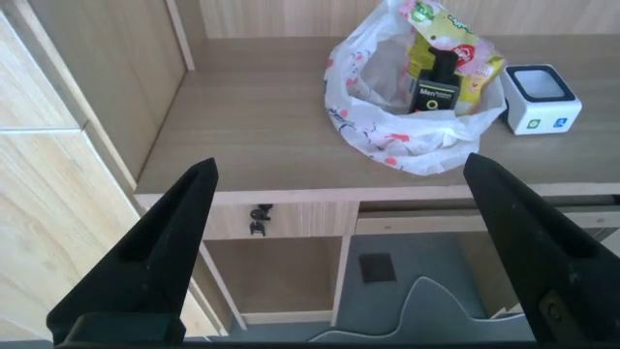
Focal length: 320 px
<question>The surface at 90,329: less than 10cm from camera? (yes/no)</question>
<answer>yes</answer>
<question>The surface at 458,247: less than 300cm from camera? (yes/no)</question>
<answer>yes</answer>
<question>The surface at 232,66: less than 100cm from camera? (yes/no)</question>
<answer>yes</answer>
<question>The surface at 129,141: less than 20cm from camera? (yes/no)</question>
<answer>no</answer>
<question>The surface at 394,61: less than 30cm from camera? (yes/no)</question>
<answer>no</answer>
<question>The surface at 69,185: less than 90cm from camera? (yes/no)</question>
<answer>yes</answer>
